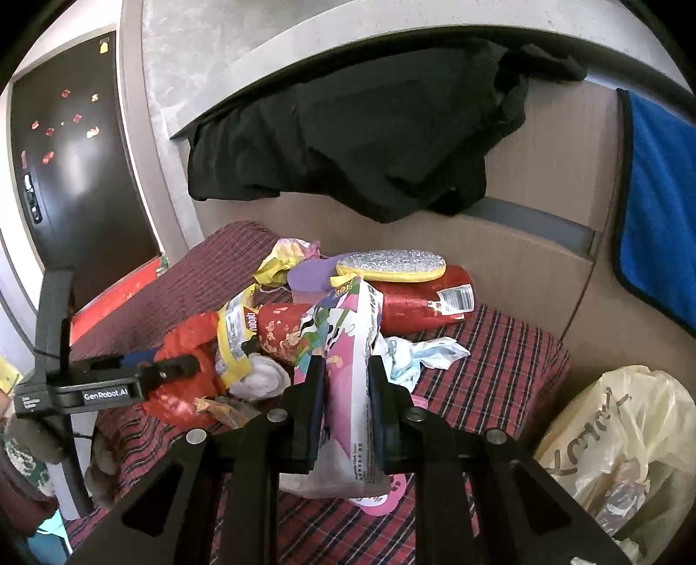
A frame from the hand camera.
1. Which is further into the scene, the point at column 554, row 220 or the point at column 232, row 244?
point at column 232, row 244
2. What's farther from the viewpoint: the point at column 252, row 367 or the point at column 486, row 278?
point at column 486, row 278
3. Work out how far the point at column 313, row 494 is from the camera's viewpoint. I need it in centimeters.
8.5
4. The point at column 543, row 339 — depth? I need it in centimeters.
21.7
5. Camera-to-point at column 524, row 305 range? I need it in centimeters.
23.6
